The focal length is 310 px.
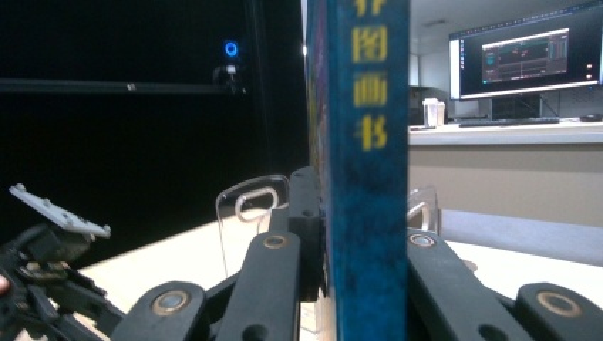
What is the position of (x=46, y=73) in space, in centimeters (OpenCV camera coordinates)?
(-91.8, -35.2, 110.7)

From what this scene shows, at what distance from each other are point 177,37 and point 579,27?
181.9 centimetres

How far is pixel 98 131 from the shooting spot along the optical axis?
122.9 cm

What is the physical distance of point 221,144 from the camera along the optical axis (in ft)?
5.37

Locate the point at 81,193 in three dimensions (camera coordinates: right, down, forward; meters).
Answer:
(-0.857, 0.091, 1.200)

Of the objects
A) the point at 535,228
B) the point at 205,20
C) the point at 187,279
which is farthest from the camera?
the point at 535,228

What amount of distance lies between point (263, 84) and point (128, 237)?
1.00 meters

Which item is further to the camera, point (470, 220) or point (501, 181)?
point (470, 220)

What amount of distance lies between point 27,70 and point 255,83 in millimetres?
954

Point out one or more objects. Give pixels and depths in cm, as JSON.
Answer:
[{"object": "monitor", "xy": [525, 60], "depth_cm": 151.8}]

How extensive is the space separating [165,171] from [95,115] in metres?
0.36

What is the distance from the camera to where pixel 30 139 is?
1081 millimetres

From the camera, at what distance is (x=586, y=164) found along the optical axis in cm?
116.9

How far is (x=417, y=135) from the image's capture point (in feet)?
5.30

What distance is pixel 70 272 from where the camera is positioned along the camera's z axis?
1.020ft

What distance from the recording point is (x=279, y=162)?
71.17 inches

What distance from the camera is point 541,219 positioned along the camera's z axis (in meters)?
1.30

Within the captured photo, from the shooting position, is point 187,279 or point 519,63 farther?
point 519,63
